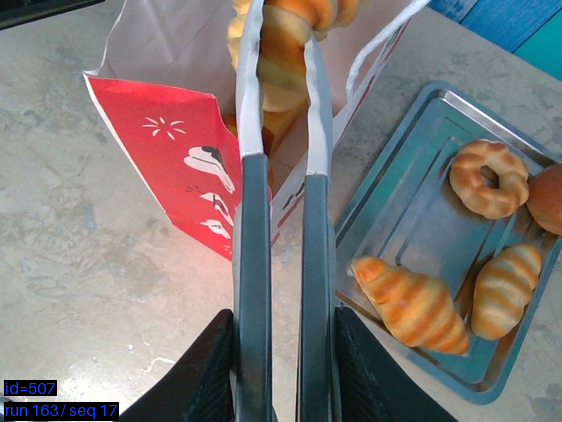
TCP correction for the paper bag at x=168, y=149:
left 6.0cm, up 1.9cm
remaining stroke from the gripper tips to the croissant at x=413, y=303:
20.3cm
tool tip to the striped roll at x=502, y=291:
38.8cm
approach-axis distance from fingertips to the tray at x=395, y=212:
31.3cm
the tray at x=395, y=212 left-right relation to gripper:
right
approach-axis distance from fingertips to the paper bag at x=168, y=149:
9.8cm
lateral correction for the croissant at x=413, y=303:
right 13.4cm
